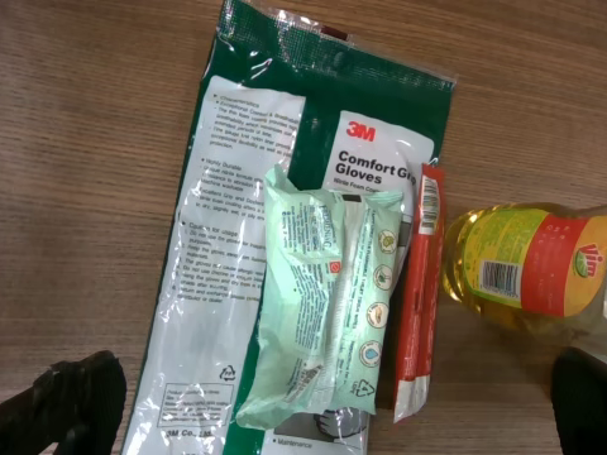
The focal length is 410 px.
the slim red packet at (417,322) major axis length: 14.3 cm
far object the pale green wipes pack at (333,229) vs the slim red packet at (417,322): the slim red packet
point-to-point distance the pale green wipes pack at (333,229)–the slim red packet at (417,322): 8.0 cm
